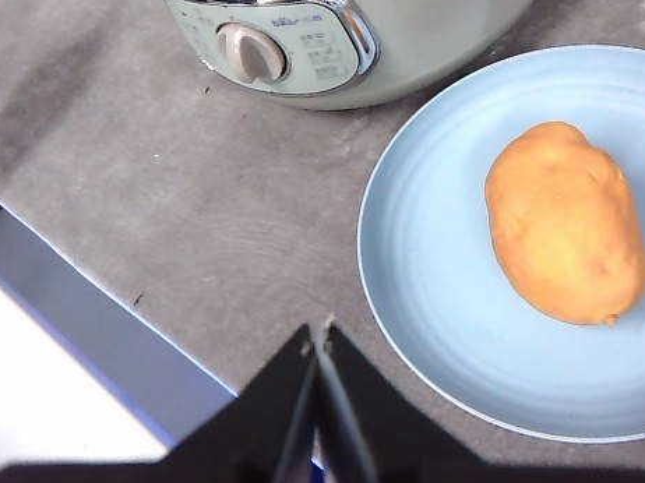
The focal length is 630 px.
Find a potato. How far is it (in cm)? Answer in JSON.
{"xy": [568, 247], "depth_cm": 25.8}
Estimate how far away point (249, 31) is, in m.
0.32
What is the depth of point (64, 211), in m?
0.45
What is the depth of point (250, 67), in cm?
33.6
